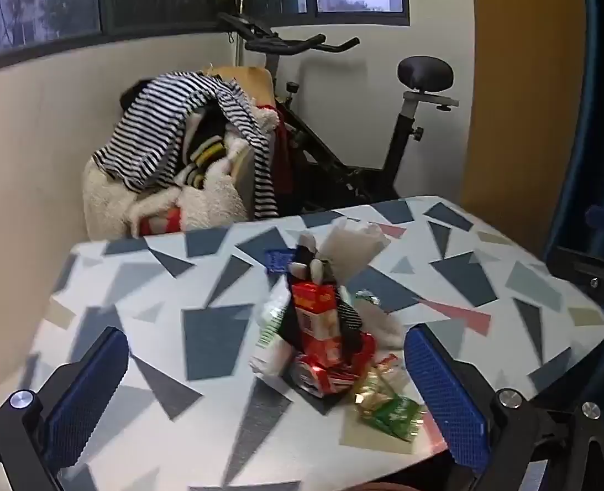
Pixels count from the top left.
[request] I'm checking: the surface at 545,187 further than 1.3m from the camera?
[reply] No
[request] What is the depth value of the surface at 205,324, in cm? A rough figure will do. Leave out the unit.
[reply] 50
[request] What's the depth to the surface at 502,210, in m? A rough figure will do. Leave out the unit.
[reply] 0.82
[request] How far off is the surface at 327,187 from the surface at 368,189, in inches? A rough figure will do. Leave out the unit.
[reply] 6
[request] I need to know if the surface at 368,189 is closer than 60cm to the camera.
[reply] No
